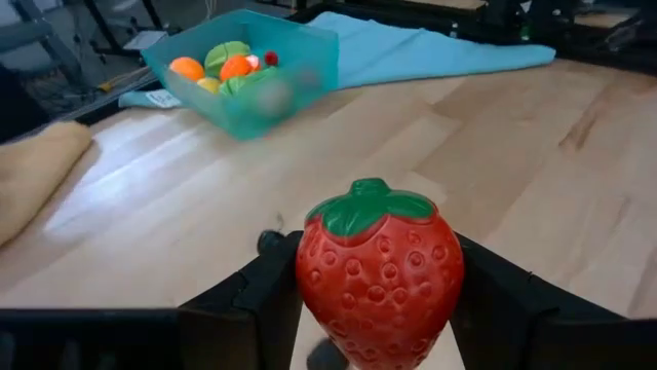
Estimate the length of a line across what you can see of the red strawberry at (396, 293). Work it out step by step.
Physical size ≈ 4.3 cm
Endpoints: (331, 198), (432, 347)
Apparent size = √((432 - 331)² + (347 - 198)²) = 180 px
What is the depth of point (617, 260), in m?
0.237
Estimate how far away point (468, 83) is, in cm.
42.7
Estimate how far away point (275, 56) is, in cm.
52.5
